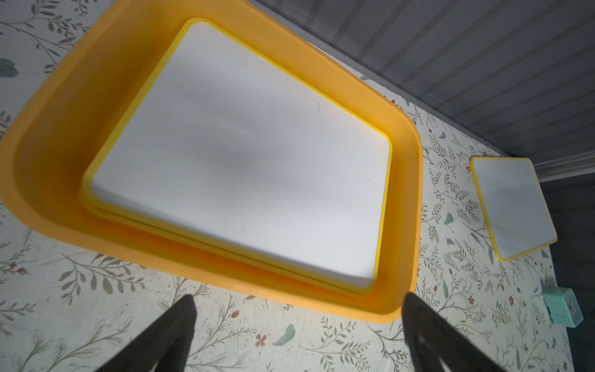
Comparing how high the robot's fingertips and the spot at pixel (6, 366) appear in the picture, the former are higher.
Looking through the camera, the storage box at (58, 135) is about 14.7 centimeters away.
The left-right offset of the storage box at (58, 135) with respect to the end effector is 16.9 centimeters left.
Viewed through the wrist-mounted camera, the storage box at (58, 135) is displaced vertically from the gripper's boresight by 5.1 centimeters up.
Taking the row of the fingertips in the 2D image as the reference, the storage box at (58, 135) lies above it.
